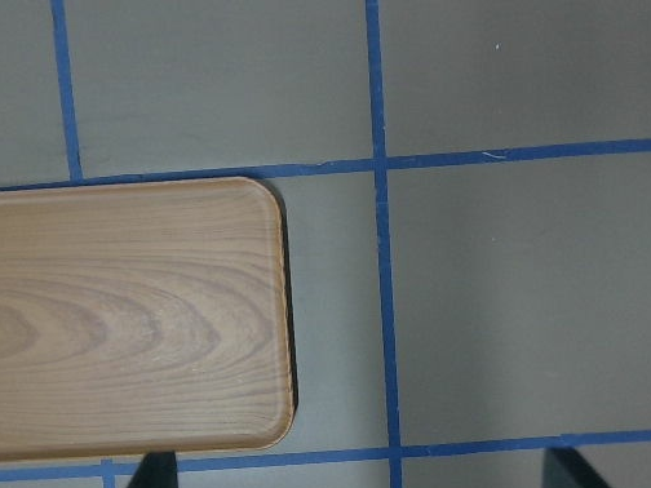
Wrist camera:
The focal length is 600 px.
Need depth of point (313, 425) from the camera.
50.1 centimetres.

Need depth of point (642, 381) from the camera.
50.3 centimetres.

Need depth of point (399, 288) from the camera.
49.1 centimetres.

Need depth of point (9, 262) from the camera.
48.1 centimetres.

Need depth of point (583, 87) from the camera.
47.8 centimetres.

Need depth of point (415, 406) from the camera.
50.1 centimetres.

